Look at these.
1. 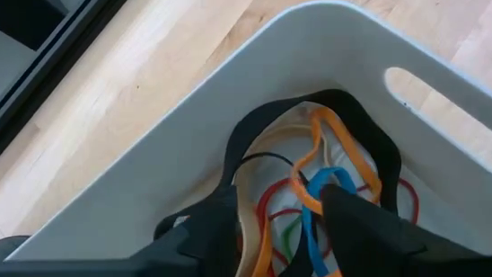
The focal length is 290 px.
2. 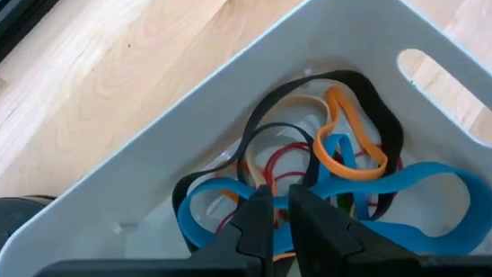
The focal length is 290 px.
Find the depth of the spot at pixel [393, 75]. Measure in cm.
14.4
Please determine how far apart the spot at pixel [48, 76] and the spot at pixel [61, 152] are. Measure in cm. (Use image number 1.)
7.1
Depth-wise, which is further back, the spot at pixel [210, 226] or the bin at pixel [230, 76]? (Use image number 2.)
spot at pixel [210, 226]
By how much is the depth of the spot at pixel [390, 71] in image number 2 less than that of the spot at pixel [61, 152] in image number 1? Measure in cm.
8.4
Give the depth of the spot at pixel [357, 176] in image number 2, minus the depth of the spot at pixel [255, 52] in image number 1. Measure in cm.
3.4
